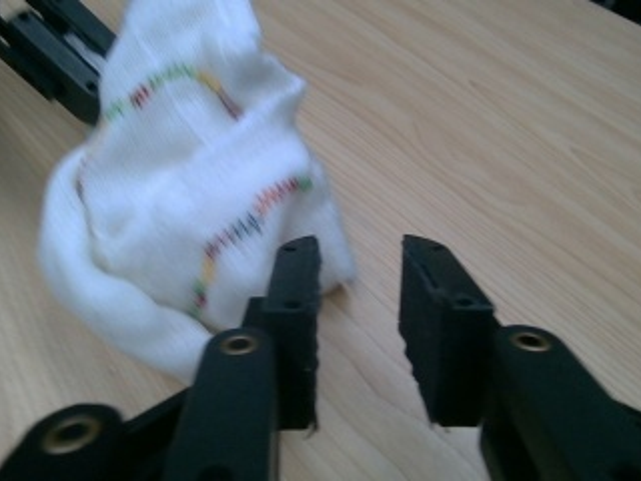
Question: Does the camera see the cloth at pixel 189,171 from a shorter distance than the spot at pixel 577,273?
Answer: Yes.

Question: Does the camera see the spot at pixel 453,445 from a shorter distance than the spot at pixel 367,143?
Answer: Yes.

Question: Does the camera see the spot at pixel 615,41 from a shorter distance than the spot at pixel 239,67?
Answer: No.

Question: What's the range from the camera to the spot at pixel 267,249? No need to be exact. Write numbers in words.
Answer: One hundred seventeen millimetres.

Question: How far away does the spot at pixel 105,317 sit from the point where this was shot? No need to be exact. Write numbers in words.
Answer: One hundred twenty-six millimetres.

